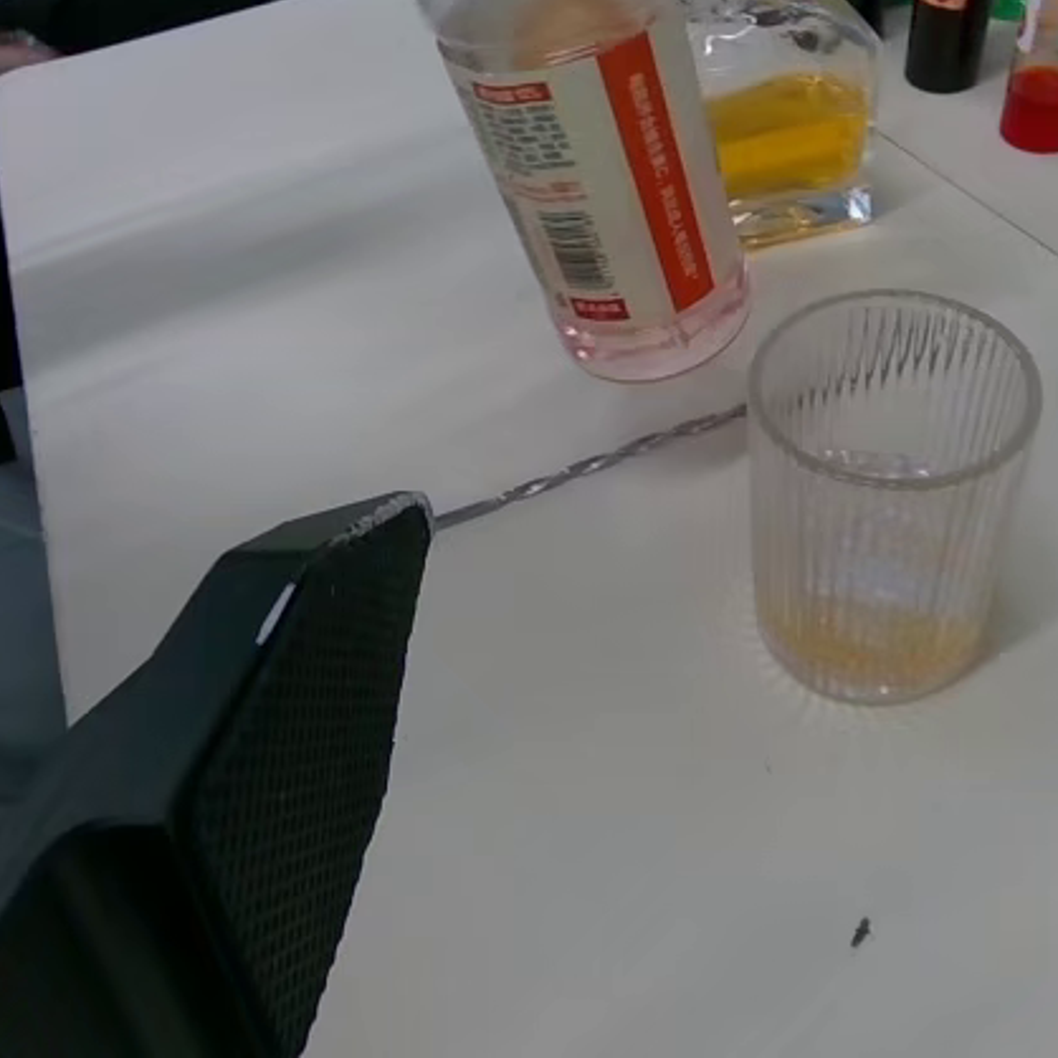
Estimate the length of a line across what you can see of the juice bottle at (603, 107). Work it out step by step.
Physical size: about 5.9 cm
Endpoints: (486, 157), (694, 69)
Size in pixels = sqrt((694 - 486)^2 + (157 - 69)^2) = 226 px
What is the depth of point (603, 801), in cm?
26.1
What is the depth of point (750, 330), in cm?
39.1
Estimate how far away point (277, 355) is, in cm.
39.3
